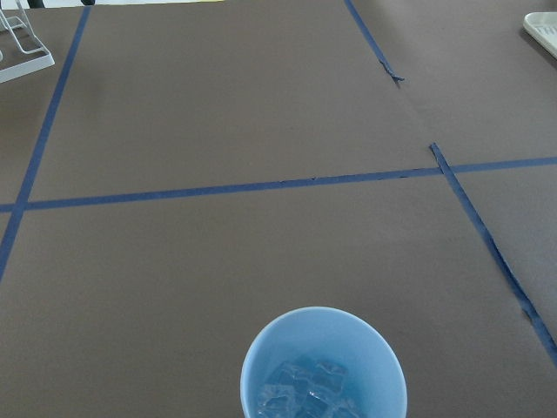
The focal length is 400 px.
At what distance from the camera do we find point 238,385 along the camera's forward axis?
0.266m

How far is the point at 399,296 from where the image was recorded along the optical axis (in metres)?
0.310

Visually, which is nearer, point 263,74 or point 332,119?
point 332,119

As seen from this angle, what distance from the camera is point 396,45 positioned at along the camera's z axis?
55.6 centimetres

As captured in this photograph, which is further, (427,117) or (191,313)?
(427,117)

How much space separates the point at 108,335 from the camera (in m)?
0.284

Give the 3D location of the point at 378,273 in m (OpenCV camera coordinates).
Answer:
(0.079, 0.050, 0.323)

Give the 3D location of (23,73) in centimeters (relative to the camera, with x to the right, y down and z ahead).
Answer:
(-30.7, -16.6, 48.5)

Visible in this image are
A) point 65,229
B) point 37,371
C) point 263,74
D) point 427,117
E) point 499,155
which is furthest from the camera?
point 263,74

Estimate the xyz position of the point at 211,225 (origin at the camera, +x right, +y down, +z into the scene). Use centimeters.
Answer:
(-5.9, 1.2, 35.0)

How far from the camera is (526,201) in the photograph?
1.239ft

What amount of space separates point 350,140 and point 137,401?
1.005ft

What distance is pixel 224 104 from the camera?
18.06 inches

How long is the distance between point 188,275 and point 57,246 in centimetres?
11.3

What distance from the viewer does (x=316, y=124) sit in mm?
441

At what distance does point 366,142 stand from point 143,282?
0.260 meters

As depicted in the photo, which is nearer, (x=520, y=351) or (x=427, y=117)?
(x=520, y=351)

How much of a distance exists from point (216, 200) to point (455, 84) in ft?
1.113

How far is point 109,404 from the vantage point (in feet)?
0.838

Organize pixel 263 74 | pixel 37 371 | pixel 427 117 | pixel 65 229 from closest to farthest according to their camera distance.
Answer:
pixel 37 371
pixel 65 229
pixel 427 117
pixel 263 74

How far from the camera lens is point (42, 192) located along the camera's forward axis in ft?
1.207

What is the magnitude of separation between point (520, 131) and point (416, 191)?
16.5 cm

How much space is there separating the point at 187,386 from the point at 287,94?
33.6 centimetres
